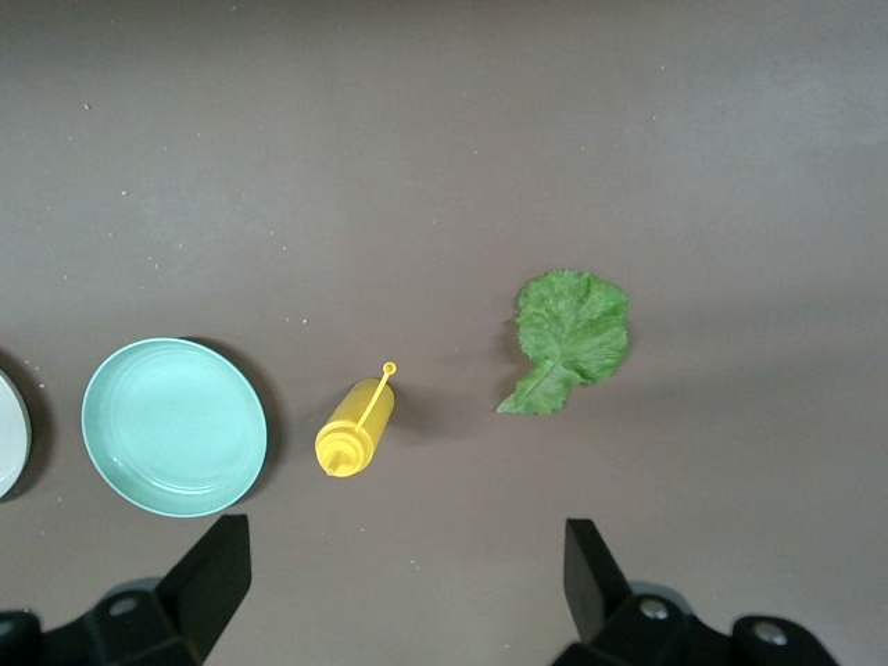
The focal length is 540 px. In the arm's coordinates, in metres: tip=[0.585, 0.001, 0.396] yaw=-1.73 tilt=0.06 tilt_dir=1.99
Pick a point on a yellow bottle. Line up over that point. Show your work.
Yellow bottle: at (347, 443)
Going straight down, the gripper lands at: (452, 336)
Gap right in the image ≈ -0.078 m
Gap up in the image ≈ -0.061 m
Image right, in the arm's axes = (cos(yaw), sin(yaw)) = (cos(-1.73), sin(-1.73)) = (-0.159, -0.987)
Image up, in the arm's axes = (-sin(yaw), cos(yaw)) = (0.987, -0.159)
Move = gap right × image right + gap up × image up = -0.078 × (-0.159, -0.987) + (-0.061) × (0.987, -0.159) = (-0.048, 0.087) m
Goal = tip + move = (0.585, 0.001) + (-0.048, 0.087) = (0.537, 0.088) m
Distance to move = √((-0.048)² + 0.087²) = 0.099 m
Lined up before moving (within 0.02 m)? 0.099 ≥ 0.02, so no
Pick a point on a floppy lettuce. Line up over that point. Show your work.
Floppy lettuce: at (572, 312)
Going straight down, the gripper lands at: (452, 336)
Gap right in the image ≈ 0.122 m
Gap up in the image ≈ 0.024 m
Image right, in the arm's axes = (cos(yaw), sin(yaw)) = (cos(-1.73), sin(-1.73)) = (-0.159, -0.987)
Image up, in the arm's axes = (-sin(yaw), cos(yaw)) = (0.987, -0.159)
Move = gap right × image right + gap up × image up = 0.122 × (-0.159, -0.987) + 0.024 × (0.987, -0.159) = (0.004, -0.124) m
Goal = tip + move = (0.585, 0.001) + (0.004, -0.124) = (0.589, -0.123) m
Distance to move = √(0.004² + (-0.124)²) = 0.124 m
Lined up before moving (within 0.02 m)? 0.124 ≥ 0.02, so no
